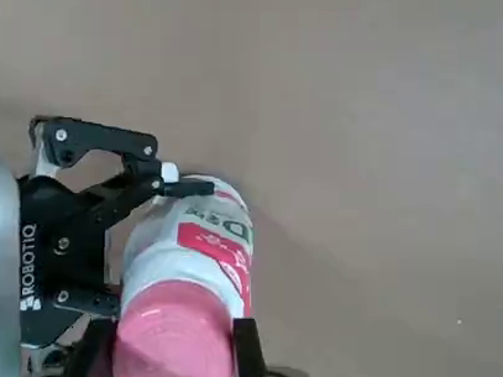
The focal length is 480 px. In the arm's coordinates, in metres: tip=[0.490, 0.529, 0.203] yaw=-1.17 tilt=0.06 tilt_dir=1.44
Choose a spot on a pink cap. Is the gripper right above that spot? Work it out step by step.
Pink cap: at (173, 351)
Spot straight below the gripper: (175, 337)
Offset right in the image: about 0.000 m
Offset up in the image: about 0.000 m
Image right, in the arm's axes = (cos(yaw), sin(yaw)) = (cos(-1.17), sin(-1.17)) = (0.390, -0.921)
Image up, in the arm's axes = (-sin(yaw), cos(yaw)) = (0.921, 0.390)
Move = offset right * image right + offset up * image up = 0.000 * (0.390, -0.921) + 0.000 * (0.921, 0.390) = (0.000, 0.000) m
Goal = tip + move = (0.490, 0.529) + (0.000, 0.000) = (0.490, 0.529) m
Distance to move = sqrt(0.000^2 + 0.000^2) = 0.000 m
Lined up (within 0.02 m)? 0.000 < 0.02, so yes
